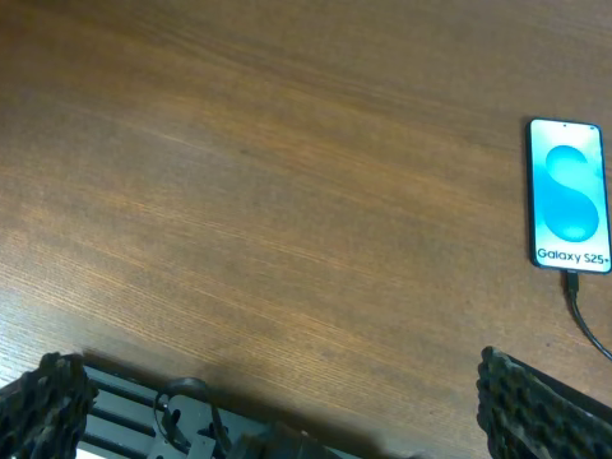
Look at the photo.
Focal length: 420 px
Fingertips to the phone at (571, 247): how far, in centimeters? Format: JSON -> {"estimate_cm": 40.8}
